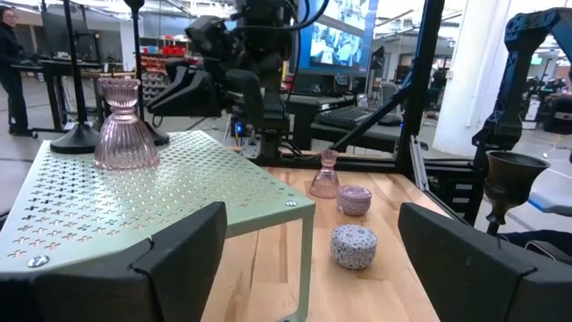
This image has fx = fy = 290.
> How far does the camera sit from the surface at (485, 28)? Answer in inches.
about 113.9 inches
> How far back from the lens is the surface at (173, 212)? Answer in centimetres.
about 19.6 centimetres
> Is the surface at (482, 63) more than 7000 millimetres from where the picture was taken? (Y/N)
N
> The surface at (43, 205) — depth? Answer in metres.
about 0.191 metres
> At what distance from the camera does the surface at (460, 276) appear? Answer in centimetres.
about 7.5 centimetres
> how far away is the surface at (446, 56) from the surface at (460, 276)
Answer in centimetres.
about 425.1 centimetres
